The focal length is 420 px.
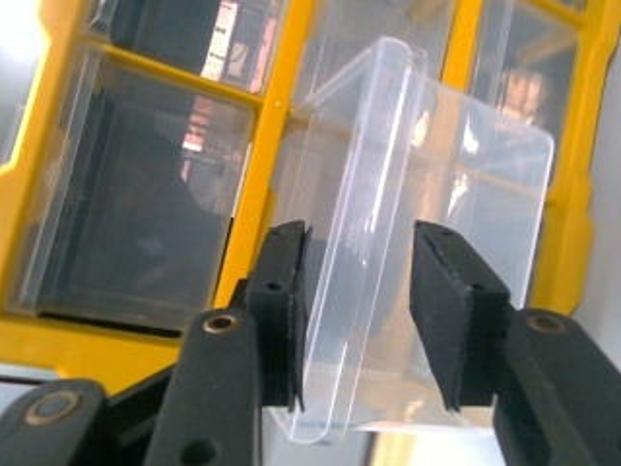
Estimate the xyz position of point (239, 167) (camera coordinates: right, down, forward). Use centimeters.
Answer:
(-3.5, -3.2, 20.7)

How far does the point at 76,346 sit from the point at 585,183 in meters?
0.290

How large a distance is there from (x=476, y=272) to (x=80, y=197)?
16.9cm

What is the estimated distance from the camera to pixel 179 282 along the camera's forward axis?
19.9 cm

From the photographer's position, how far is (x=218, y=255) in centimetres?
20.4

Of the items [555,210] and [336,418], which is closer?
[336,418]

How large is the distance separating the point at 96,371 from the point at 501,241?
0.553ft

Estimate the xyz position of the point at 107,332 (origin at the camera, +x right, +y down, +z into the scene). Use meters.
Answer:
(-0.088, 0.044, 0.184)

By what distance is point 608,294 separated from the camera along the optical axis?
240 millimetres

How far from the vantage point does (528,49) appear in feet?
0.865

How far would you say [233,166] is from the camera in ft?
0.678

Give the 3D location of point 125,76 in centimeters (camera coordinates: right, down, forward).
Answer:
(-8.4, -7.1, 19.1)

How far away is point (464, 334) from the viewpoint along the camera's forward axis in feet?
0.246

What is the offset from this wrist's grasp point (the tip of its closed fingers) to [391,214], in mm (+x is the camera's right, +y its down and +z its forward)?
(11, -13, 5)

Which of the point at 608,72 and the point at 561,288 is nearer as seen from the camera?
the point at 561,288

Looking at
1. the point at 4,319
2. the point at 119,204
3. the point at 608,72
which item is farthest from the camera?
the point at 608,72

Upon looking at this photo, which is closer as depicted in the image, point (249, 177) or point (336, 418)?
point (336, 418)

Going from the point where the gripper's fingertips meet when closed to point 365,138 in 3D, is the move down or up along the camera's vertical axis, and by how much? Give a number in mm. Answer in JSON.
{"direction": "up", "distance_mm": 34}

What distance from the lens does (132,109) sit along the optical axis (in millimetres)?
193

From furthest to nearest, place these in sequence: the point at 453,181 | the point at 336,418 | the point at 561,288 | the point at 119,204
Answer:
the point at 561,288 > the point at 119,204 > the point at 453,181 > the point at 336,418

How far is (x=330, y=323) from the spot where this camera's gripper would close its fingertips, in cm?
1.9

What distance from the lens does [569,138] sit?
0.263m

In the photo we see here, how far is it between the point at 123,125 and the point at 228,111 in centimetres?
4.8

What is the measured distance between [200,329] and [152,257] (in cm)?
13.6

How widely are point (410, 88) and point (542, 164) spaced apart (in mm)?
67

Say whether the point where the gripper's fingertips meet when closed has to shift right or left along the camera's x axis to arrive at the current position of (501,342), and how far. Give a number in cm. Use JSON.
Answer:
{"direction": "right", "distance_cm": 2.2}

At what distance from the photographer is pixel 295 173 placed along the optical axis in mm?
212
